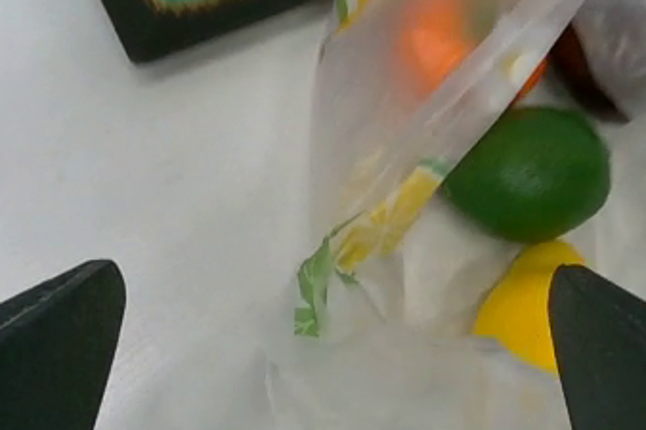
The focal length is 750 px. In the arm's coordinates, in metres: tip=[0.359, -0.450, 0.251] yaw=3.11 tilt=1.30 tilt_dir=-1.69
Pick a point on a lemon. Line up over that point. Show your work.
Lemon: at (520, 308)
Spot straight below the gripper: (215, 407)
Offset right in the image ≈ 0.135 m
Offset up in the image ≈ 0.046 m
Image right, in the arm's axes = (cos(yaw), sin(yaw)) = (cos(3.11), sin(3.11)) = (-1.000, 0.032)
Image up, in the arm's axes = (-sin(yaw), cos(yaw)) = (-0.032, -1.000)
Move = offset right · image right + offset up · image up = 0.135 · (-1.000, 0.032) + 0.046 · (-0.032, -1.000) = (-0.136, -0.042) m
Goal = tip + move = (0.359, -0.450) + (-0.136, -0.042) = (0.223, -0.492) m
Length of the move = √((-0.136)² + (-0.042)²) = 0.142 m
Lined up before the move (within 0.02 m)? 0.142 ≥ 0.02, so no
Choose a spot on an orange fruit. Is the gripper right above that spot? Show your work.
Orange fruit: at (434, 29)
Spot straight below the gripper: (215, 407)
Offset right in the image ≈ 0.081 m
Offset up in the image ≈ 0.170 m
Image right, in the arm's axes = (cos(yaw), sin(yaw)) = (cos(3.11), sin(3.11)) = (-1.000, 0.032)
Image up, in the arm's axes = (-sin(yaw), cos(yaw)) = (-0.032, -1.000)
Move = offset right · image right + offset up · image up = 0.081 · (-1.000, 0.032) + 0.170 · (-0.032, -1.000) = (-0.086, -0.167) m
Goal = tip + move = (0.359, -0.450) + (-0.086, -0.167) = (0.273, -0.617) m
Length of the move = √((-0.086)² + (-0.167)²) = 0.188 m
Lined up (within 0.02 m)? 0.188 ≥ 0.02, so no
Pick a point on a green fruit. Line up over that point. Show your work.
Green fruit: at (530, 171)
Spot straight below the gripper: (215, 407)
Offset right in the image ≈ 0.131 m
Offset up in the image ≈ 0.105 m
Image right, in the arm's axes = (cos(yaw), sin(yaw)) = (cos(3.11), sin(3.11)) = (-1.000, 0.032)
Image up, in the arm's axes = (-sin(yaw), cos(yaw)) = (-0.032, -1.000)
Move = offset right · image right + offset up · image up = 0.131 · (-1.000, 0.032) + 0.105 · (-0.032, -1.000) = (-0.134, -0.101) m
Goal = tip + move = (0.359, -0.450) + (-0.134, -0.101) = (0.225, -0.551) m
Length of the move = √((-0.134)² + (-0.101)²) = 0.168 m
Lined up before the move (within 0.02 m)? 0.168 ≥ 0.02, so no
